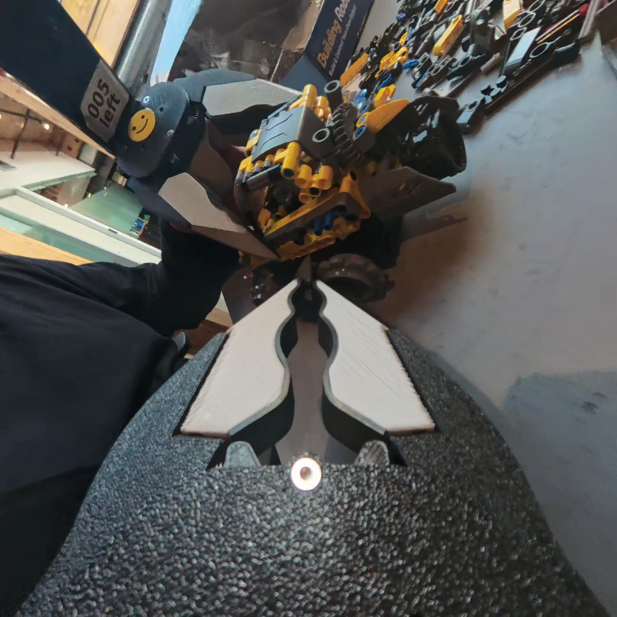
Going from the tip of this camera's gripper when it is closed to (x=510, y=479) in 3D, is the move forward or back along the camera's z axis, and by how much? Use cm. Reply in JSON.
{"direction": "back", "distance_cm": 9.8}

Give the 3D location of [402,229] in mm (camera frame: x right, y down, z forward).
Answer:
(60, -50, 165)

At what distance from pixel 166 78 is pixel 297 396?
19.04 inches

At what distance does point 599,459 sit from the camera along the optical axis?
0.253 ft

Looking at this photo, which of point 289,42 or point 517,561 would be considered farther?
point 289,42

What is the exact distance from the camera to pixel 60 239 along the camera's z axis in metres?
3.48

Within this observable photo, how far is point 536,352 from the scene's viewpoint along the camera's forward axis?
0.10m

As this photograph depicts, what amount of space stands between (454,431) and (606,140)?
0.441 ft

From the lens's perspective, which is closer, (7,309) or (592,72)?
(592,72)

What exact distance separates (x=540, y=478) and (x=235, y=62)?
0.59 m

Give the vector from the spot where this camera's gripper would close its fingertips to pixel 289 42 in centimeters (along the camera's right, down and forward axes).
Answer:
(-2.3, -31.1, 16.4)

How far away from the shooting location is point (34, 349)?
0.25m

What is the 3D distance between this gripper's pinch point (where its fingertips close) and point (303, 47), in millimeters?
328

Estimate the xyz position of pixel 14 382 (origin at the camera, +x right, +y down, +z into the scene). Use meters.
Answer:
(-0.255, 0.064, 0.225)

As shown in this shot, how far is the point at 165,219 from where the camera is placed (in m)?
0.18

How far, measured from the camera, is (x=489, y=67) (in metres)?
0.16

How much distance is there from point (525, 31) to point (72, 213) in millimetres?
5524

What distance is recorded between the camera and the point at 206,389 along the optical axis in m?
0.07

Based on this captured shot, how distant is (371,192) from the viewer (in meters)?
0.13

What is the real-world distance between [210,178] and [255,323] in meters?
0.17

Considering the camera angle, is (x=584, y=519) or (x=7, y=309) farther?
(x=7, y=309)

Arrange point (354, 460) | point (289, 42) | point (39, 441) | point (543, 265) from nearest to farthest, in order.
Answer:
point (543, 265) < point (354, 460) < point (39, 441) < point (289, 42)

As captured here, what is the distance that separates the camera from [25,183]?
391.0cm

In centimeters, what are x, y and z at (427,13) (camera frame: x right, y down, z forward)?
(10.2, -25.1, 22.1)

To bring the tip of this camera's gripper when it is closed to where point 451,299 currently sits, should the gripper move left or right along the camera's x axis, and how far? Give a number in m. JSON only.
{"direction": "right", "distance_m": 0.070}

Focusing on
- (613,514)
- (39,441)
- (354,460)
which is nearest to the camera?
(613,514)

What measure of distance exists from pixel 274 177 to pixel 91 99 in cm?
14.3
